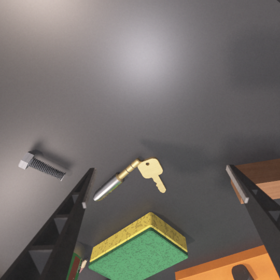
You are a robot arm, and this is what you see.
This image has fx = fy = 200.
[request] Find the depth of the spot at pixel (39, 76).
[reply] 17.0 cm
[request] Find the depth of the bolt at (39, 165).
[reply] 20.3 cm
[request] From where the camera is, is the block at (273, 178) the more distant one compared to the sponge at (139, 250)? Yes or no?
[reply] No
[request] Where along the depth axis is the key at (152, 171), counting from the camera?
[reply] 21.0 cm
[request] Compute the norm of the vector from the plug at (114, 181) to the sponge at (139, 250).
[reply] 9.6 cm
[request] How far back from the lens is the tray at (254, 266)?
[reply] 29.2 cm
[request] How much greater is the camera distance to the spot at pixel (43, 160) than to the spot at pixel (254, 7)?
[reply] 7.6 cm
